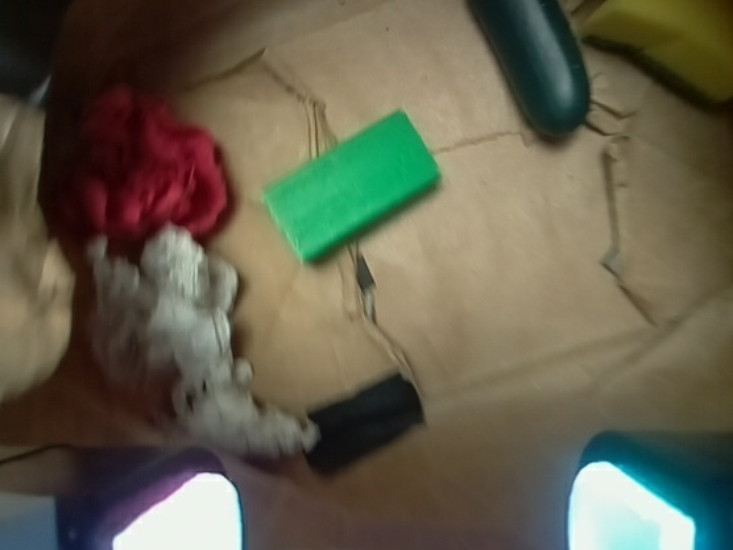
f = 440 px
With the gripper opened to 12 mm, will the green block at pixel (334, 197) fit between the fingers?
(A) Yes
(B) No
B
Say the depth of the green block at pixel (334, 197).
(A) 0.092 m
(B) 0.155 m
B
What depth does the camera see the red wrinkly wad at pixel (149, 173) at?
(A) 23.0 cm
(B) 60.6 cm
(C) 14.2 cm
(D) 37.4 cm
C
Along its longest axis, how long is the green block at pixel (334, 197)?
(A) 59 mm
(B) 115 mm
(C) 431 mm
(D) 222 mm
A
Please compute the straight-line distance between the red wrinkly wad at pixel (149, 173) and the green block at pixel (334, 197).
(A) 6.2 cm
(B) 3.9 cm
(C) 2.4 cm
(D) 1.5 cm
A
